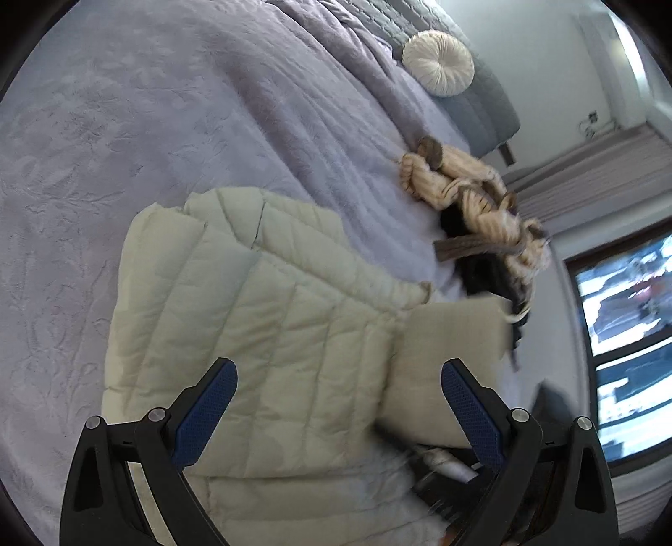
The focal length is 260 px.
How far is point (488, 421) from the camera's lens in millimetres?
63

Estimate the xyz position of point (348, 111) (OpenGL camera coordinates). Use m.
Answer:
(0.025, 0.370, -0.462)

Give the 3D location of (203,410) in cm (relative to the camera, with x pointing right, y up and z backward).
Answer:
(-4.7, -4.5, -7.5)

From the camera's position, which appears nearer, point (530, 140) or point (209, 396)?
point (209, 396)

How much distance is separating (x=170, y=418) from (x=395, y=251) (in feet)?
1.16

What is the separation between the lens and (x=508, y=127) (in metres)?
1.16

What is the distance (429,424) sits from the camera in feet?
0.58

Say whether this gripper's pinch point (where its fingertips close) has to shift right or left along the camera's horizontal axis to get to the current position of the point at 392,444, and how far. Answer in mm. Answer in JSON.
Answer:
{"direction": "right", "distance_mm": 55}

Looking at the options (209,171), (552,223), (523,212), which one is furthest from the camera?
(523,212)

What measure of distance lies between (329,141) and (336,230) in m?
0.18

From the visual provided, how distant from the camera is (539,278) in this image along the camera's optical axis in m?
1.25

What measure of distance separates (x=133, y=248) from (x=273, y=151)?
0.697 ft

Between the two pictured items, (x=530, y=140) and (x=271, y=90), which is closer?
(x=271, y=90)

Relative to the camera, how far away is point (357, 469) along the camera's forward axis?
0.19 metres

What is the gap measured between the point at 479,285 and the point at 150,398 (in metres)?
0.57

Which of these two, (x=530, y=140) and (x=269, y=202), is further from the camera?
(x=530, y=140)

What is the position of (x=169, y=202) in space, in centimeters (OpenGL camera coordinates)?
(-13.6, 6.8, -17.0)

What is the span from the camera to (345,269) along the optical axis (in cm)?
25.2

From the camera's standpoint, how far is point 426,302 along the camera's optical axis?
328 mm

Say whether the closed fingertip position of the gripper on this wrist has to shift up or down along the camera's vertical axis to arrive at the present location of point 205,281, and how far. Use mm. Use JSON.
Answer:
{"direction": "up", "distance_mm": 37}

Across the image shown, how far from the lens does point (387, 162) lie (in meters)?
0.46

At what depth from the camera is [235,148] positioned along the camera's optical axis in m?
0.23

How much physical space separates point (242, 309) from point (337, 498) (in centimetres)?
17.5

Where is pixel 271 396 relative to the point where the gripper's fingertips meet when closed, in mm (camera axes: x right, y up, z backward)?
(-44, -40, -28)

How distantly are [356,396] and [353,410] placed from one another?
0.043 ft

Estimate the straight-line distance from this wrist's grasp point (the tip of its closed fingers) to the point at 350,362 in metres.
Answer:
0.09

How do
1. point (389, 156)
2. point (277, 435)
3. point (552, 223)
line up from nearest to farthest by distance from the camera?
point (277, 435) < point (389, 156) < point (552, 223)
